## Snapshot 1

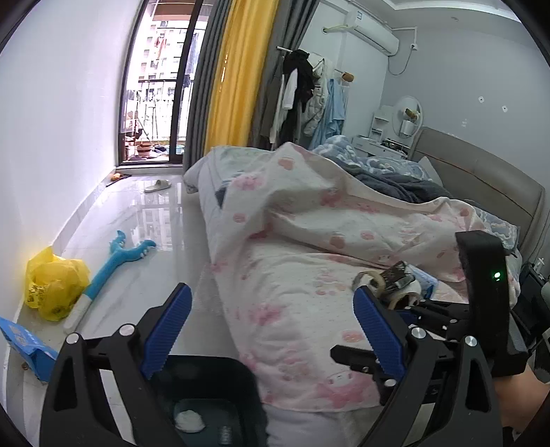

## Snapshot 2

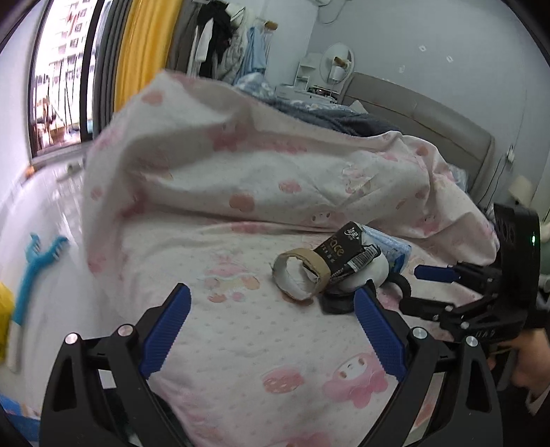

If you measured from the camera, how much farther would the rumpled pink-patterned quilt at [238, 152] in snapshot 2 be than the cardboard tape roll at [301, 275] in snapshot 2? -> 6 cm
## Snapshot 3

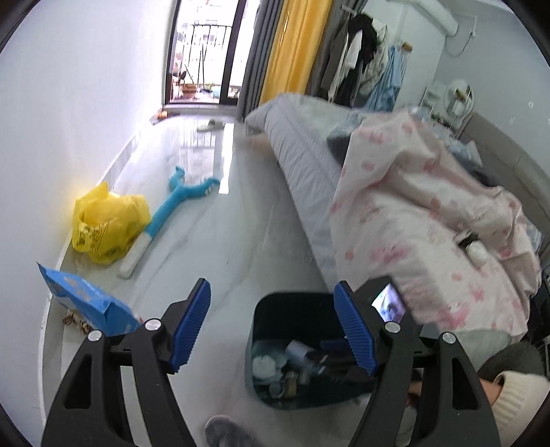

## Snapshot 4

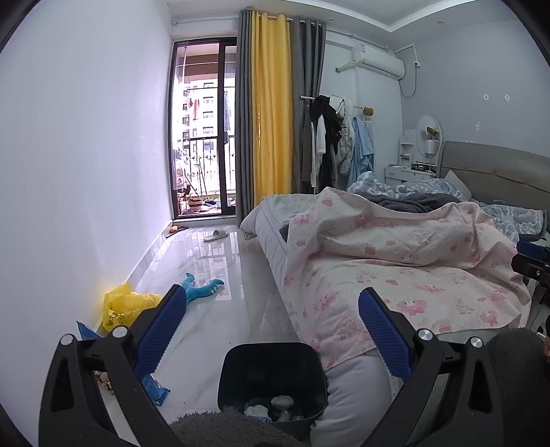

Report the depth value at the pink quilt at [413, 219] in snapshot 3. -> 37 cm
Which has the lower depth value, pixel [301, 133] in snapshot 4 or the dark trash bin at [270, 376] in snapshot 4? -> The dark trash bin at [270, 376] in snapshot 4
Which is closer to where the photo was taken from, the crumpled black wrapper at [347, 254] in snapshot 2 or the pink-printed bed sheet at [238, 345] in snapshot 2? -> The pink-printed bed sheet
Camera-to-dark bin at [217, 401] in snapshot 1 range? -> 44 cm
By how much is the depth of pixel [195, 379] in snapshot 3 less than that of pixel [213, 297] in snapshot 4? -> 66 cm
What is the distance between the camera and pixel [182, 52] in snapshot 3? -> 196 cm
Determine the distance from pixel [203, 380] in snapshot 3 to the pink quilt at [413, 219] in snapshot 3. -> 64 cm
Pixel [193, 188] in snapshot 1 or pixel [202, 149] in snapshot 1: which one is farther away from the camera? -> Pixel [202, 149] in snapshot 1
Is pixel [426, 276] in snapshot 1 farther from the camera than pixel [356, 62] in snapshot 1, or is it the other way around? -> Pixel [356, 62] in snapshot 1
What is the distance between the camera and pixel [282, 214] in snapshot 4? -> 105 cm
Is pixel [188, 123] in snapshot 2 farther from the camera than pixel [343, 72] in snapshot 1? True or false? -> False
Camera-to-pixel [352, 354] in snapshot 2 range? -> 15 cm
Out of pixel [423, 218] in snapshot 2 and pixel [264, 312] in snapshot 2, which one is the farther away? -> Pixel [423, 218] in snapshot 2
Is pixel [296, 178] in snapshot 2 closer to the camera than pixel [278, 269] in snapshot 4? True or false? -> True
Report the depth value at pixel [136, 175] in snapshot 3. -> 97 cm
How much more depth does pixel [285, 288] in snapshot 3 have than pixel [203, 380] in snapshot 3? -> 27 cm
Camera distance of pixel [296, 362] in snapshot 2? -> 14 cm
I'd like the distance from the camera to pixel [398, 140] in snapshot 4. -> 249 cm
